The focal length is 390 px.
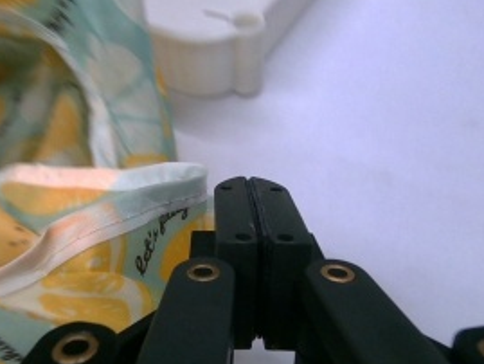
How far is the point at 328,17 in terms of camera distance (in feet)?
0.792

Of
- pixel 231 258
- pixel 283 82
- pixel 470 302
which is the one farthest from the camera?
pixel 283 82

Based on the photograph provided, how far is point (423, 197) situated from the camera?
0.164m

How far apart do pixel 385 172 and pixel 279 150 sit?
0.046 m

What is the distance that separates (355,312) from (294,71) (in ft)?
0.562

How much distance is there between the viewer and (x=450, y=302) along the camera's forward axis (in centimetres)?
13.9

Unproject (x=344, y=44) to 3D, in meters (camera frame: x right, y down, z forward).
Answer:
(0.057, -0.077, 0.225)

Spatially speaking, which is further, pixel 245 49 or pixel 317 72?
pixel 317 72

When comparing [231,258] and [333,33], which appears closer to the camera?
[231,258]

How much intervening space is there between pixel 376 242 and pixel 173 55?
0.397 ft

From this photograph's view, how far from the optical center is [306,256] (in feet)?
0.264

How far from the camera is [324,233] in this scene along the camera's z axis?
15.5 centimetres

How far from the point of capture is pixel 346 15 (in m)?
0.241

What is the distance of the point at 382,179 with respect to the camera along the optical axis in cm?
17.0

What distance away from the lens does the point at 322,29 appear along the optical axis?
0.234m

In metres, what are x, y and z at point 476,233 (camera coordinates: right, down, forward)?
(0.088, 0.020, 0.154)

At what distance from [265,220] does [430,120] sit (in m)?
0.135

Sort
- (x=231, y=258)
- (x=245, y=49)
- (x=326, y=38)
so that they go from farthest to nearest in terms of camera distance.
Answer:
(x=326, y=38) → (x=245, y=49) → (x=231, y=258)

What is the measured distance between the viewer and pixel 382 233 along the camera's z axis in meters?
0.155

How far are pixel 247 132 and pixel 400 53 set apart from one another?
3.88 inches

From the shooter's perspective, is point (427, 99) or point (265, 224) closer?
point (265, 224)

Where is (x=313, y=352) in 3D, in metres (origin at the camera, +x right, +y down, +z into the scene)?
(0.013, 0.031, 0.072)
